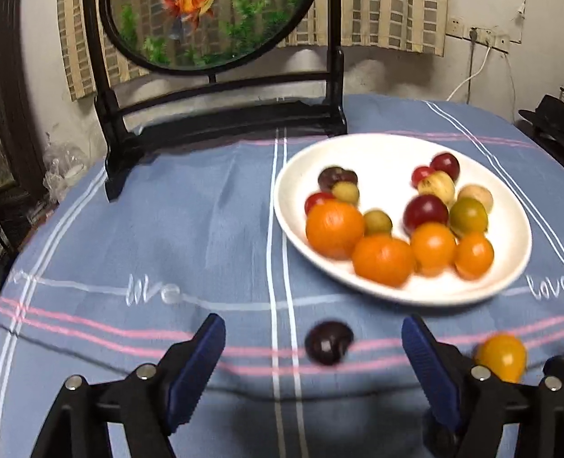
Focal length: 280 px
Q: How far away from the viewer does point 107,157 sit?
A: 34.0 cm.
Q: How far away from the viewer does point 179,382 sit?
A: 7.0 cm.
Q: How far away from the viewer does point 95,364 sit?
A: 16.4 cm.
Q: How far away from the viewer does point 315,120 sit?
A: 38.2 cm.
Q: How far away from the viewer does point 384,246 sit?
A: 17.4 cm.
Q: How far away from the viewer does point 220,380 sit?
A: 15.3 cm.
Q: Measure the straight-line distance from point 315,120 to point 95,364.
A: 39.5 cm.
